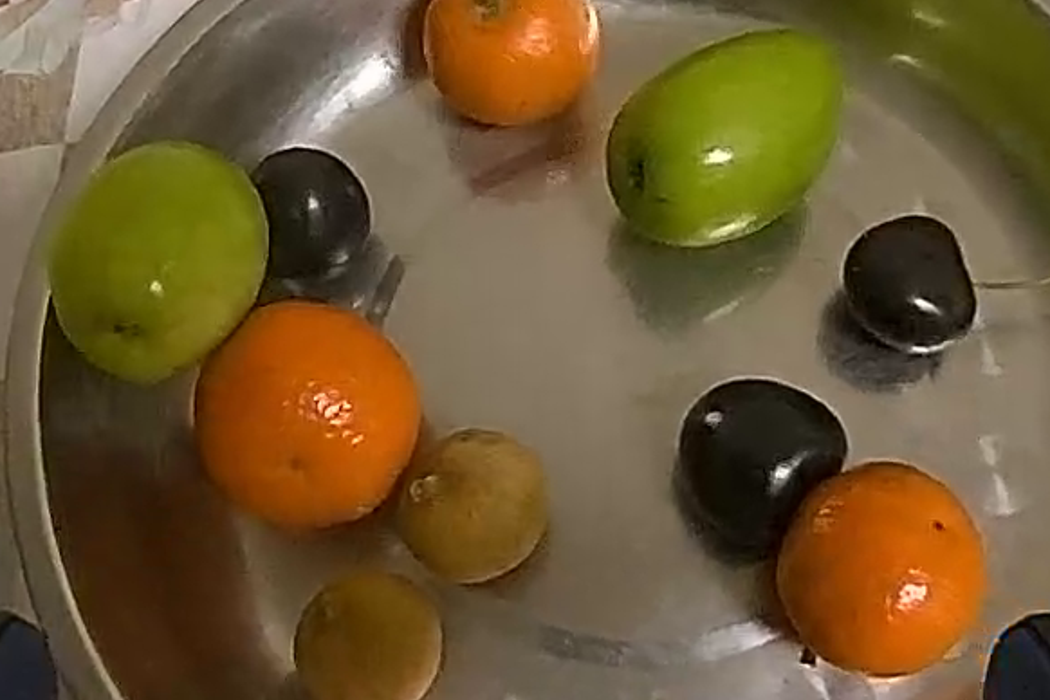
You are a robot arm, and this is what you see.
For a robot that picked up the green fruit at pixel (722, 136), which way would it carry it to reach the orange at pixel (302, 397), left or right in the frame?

left

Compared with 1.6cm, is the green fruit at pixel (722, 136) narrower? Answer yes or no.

no

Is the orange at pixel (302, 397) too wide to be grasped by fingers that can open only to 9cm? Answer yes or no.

no

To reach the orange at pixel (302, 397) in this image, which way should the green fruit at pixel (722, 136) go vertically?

down

